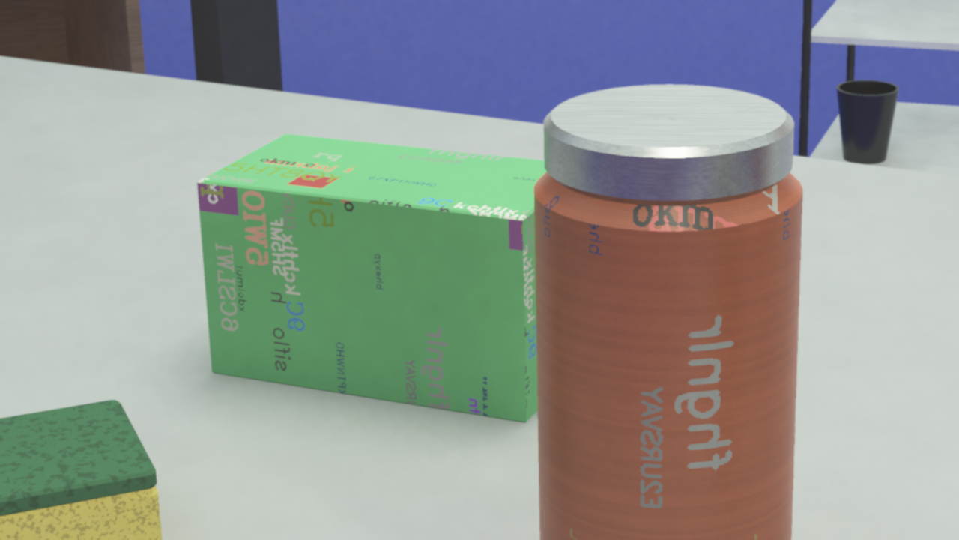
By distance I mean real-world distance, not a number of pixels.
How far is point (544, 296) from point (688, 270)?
1.77 inches

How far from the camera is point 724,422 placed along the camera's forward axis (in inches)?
19.82

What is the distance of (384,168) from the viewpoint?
72.8 cm

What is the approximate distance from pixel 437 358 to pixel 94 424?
0.435 ft

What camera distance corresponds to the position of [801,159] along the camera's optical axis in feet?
3.24

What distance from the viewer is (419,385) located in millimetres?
708

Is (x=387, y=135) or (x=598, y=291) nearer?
(x=598, y=291)

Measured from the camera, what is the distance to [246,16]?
7.380ft

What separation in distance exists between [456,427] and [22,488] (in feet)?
0.55

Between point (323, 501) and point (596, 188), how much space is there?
19.7cm

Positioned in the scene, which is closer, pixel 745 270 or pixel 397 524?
pixel 745 270

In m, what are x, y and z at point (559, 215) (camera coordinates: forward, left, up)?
(0.498, -0.020, 0.014)

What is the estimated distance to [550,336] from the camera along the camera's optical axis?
20.26 inches

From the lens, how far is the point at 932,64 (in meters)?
4.06

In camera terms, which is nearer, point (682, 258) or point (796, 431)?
point (682, 258)

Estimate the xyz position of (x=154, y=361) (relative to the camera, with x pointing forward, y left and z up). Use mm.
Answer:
(759, 126, -35)

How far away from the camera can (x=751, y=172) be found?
0.49 meters
